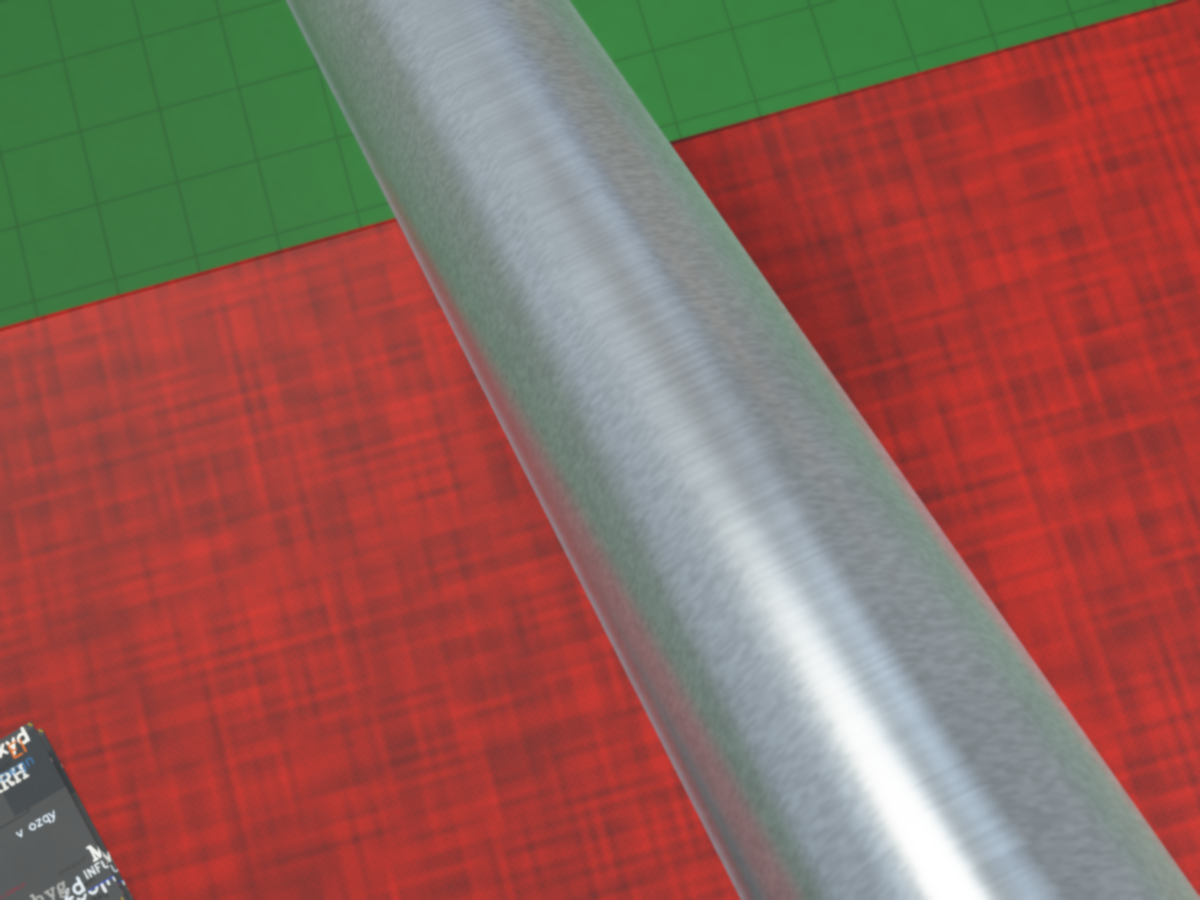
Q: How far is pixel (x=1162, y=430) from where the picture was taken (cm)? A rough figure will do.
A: Around 61 centimetres.
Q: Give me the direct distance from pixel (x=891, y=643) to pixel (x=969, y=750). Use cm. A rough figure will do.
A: approx 2 centimetres
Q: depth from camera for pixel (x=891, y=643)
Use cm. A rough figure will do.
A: Somewhere near 26 centimetres.
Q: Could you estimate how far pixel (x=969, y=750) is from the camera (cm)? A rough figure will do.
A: Somewhere near 25 centimetres.
